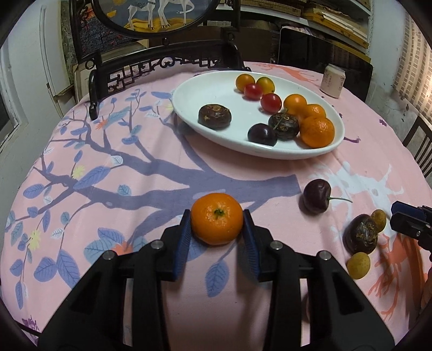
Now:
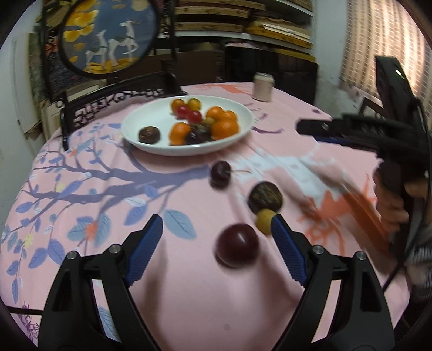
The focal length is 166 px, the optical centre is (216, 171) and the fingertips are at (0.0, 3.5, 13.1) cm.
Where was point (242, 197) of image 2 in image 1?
[337, 231]
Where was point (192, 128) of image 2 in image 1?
[276, 119]
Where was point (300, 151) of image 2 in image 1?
[378, 172]
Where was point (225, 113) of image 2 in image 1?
[312, 107]
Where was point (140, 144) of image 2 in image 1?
[202, 128]
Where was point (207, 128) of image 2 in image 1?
[294, 122]
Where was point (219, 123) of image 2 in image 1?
[311, 120]
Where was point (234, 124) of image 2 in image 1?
[330, 126]
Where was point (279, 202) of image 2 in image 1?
[375, 244]
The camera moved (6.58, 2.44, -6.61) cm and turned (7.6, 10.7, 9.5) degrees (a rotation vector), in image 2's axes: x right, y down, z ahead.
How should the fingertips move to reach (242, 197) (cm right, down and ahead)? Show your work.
Match in image 1: (337, 231)
Lens distortion: too large to triangulate
Depth by eye: about 19.1 cm
Right of the camera: about 3.1 cm
Down from the camera: about 3.1 cm
Offset = (right, down, depth) - fingertips = (3.1, 3.1, 19.1) - (0.0, 3.5, 13.1) = (3.1, -0.4, 6.0) cm
Between the fingers? no
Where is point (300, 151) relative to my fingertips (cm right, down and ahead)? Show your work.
Match in image 1: (378, 172)
Lens distortion: too large to triangulate
Depth by eye: about 28.0 cm
Right of the camera: about 15.8 cm
Down from the camera: about -3.7 cm
Offset = (right, down, depth) - fingertips = (15.8, -3.7, 28.0) - (0.0, 3.5, 13.1) = (15.8, -7.2, 14.9) cm
Between the fingers? no
